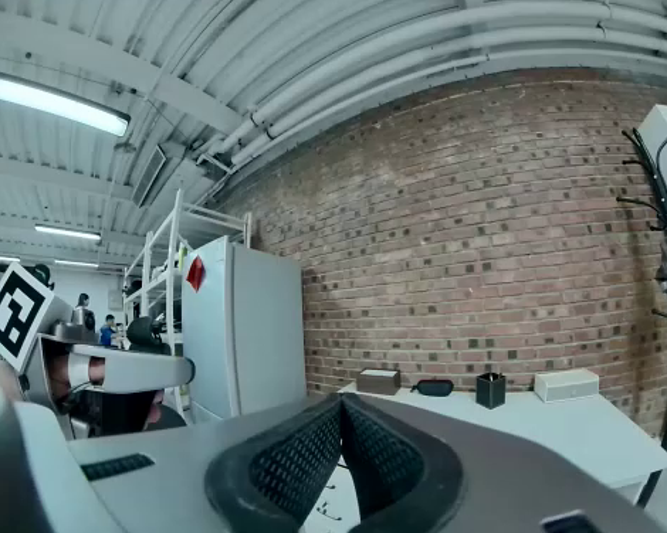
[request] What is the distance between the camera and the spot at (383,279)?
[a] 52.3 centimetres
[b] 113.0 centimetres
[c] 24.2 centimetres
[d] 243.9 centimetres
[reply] [b] 113.0 centimetres
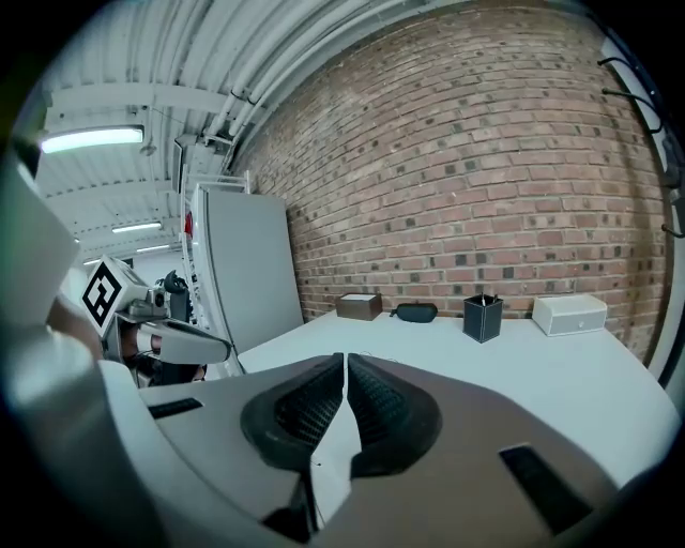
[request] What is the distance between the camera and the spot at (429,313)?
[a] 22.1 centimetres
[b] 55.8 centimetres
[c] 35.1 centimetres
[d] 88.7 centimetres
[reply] [b] 55.8 centimetres
